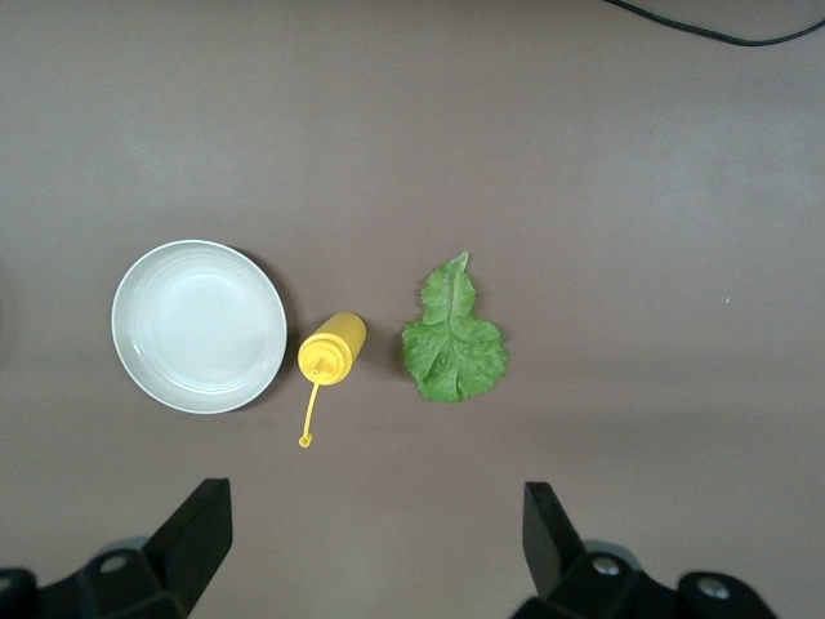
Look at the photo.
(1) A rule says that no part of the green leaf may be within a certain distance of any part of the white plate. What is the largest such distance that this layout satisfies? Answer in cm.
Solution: Roughly 13.4 centimetres
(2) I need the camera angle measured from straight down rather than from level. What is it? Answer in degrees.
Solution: Roughly 9°
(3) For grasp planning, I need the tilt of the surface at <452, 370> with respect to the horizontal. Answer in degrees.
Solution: Roughly 5°
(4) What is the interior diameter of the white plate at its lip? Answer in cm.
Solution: Roughly 18.7 centimetres
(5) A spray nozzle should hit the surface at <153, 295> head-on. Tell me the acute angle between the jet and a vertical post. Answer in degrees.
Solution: Roughly 17°
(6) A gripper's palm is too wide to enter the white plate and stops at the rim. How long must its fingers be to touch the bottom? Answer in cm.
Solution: Roughly 1.9 centimetres
